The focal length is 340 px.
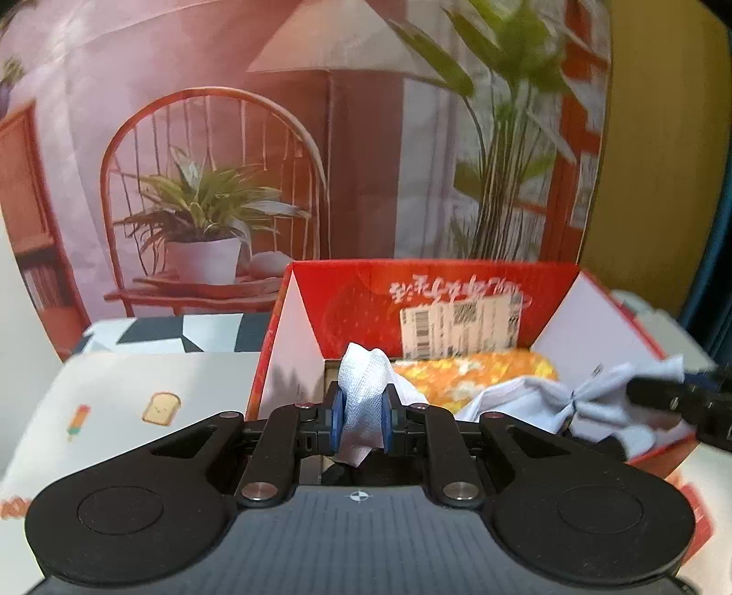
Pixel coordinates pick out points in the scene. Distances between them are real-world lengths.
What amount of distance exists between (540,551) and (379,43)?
1.698ft

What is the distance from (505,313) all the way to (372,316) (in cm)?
13.5

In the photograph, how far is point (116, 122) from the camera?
1.215 feet

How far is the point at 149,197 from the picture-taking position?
0.45 meters

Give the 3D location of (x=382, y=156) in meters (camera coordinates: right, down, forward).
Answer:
(0.033, -0.219, 0.465)

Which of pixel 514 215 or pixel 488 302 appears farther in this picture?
pixel 514 215

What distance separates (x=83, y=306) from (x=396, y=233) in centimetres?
64.1

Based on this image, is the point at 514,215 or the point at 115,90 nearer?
the point at 115,90

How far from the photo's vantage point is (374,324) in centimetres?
32.5

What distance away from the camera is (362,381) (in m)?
0.14

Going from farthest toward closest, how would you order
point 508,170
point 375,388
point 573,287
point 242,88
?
point 508,170 → point 242,88 → point 573,287 → point 375,388

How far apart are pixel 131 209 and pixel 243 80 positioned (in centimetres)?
27.6

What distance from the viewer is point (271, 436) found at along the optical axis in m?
0.08

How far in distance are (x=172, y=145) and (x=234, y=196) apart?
0.429 feet

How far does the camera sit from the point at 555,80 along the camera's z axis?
394 millimetres

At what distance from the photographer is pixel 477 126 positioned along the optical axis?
0.45 m

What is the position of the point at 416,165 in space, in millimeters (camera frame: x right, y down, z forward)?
(84, -210, 477)

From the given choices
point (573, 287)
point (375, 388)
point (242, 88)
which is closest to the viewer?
point (375, 388)

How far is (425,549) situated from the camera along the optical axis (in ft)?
0.14

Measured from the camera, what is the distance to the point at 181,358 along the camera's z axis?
0.37 metres

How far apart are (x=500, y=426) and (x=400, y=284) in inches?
8.81

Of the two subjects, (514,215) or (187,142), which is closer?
(187,142)

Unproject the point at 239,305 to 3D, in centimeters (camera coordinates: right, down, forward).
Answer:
(-21.1, -0.2, 57.5)
